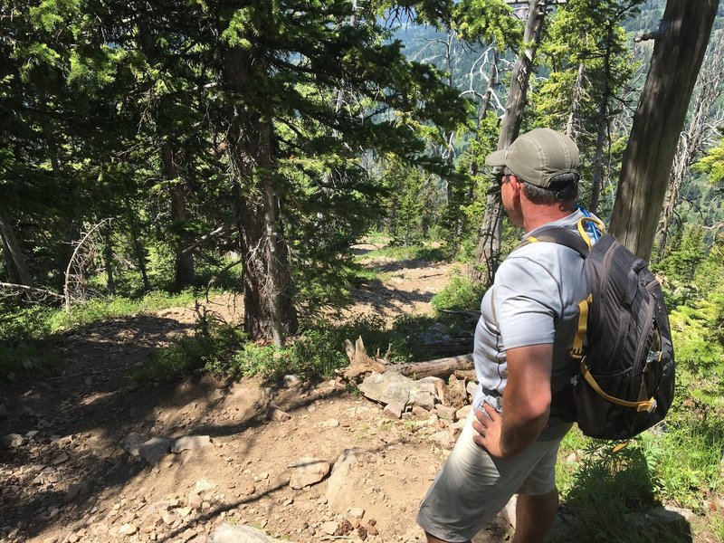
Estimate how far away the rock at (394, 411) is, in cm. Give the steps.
Endpoints: (383, 410), (403, 410)
True size ≈ 24.9 cm
Size in pixels = 403 − 383 = 20 px
Focal length ≈ 420 px
Distance from the camera = focal length × true size / size in pixels = 420 × 24.9 / 20 = 522.9 cm
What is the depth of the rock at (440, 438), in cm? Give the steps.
Endpoints: (429, 438), (455, 438)
True size ≈ 28.3 cm
Size in pixels = 455 − 429 = 26 px
Distance from the camera = focal length × true size / size in pixels = 420 × 28.3 / 26 = 457.2 cm
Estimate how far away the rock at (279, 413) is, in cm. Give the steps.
Endpoints: (265, 409), (290, 419)
True size ≈ 34.5 cm
Size in pixels = √((290 − 265)² + (419 − 409)²) = 27 px
Distance from the camera = focal length × true size / size in pixels = 420 × 34.5 / 27 = 536.7 cm
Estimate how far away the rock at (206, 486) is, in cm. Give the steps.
Endpoints: (193, 488), (216, 484)
True size ≈ 23.7 cm
Size in pixels = √((216 − 193)² + (488 − 484)²) = 23 px
Distance from the camera = focal length × true size / size in pixels = 420 × 23.7 / 23 = 432.8 cm
